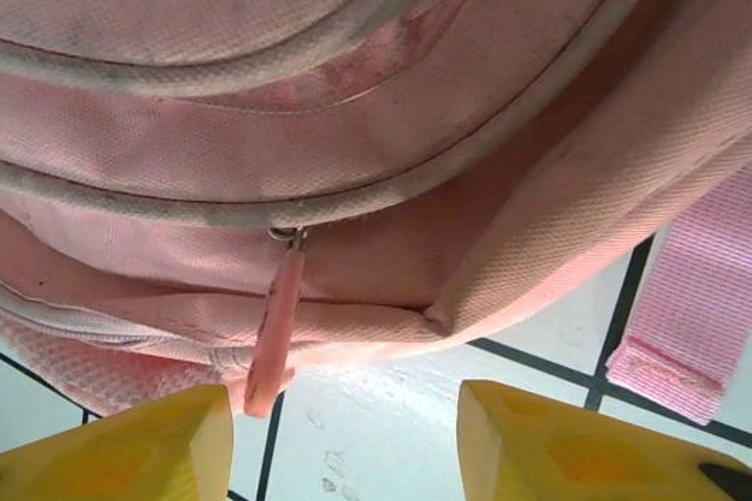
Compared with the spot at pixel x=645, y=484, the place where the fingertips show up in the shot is higher.
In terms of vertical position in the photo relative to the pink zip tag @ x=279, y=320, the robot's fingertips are further down.
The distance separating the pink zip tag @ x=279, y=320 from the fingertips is 0.020m.
